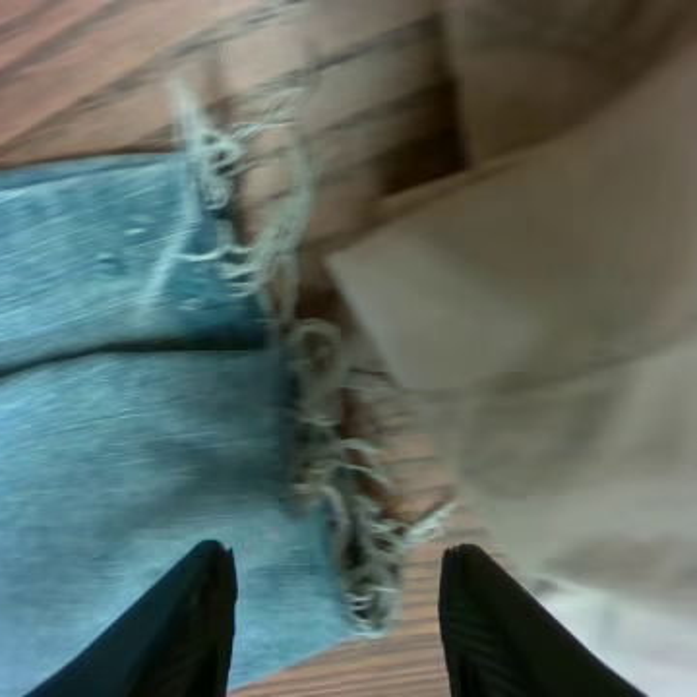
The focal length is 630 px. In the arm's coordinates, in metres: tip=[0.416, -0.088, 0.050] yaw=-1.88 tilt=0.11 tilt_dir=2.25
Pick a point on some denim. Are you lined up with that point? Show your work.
Denim: pixel (6, 424)
Going straight down, the gripper lands at: (351, 380)
Error right in the image ~ -0.085 m
Error up in the image ~ -0.018 m
Image right, in the arm's axes = (cos(yaw), sin(yaw)) = (cos(-1.88), sin(-1.88)) = (-0.304, -0.953)
Image up, in the arm's axes = (-sin(yaw), cos(yaw)) = (0.953, -0.304)
Move = error right * image right + error up * image up = -0.085 * (-0.304, -0.953) + (-0.018) * (0.953, -0.304) = (0.009, 0.086) m
Target = tip + move = (0.416, -0.088) + (0.009, 0.086) = (0.425, -0.002) m
Distance to move = sqrt(0.009**2 + 0.086**2) = 0.086 m
Lined up (within 0.02 m)? 0.086 >= 0.02, so no
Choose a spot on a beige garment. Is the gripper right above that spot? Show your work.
Beige garment: pixel (587, 301)
Going straight down, the gripper lands at: (351, 380)
Error right in the image ~ 0.030 m
Error up in the image ~ 0.045 m
Image right, in the arm's axes = (cos(yaw), sin(yaw)) = (cos(-1.88), sin(-1.88)) = (-0.304, -0.953)
Image up, in the arm's axes = (-sin(yaw), cos(yaw)) = (0.953, -0.304)
Move = error right * image right + error up * image up = 0.030 * (-0.304, -0.953) + 0.045 * (0.953, -0.304) = (0.034, -0.042) m
Target = tip + move = (0.416, -0.088) + (0.034, -0.042) = (0.450, -0.130) m
Distance to move = sqrt(0.034**2 + (-0.042)**2) = 0.054 m
Lined up (within 0.02 m)? 0.054 >= 0.02, so no
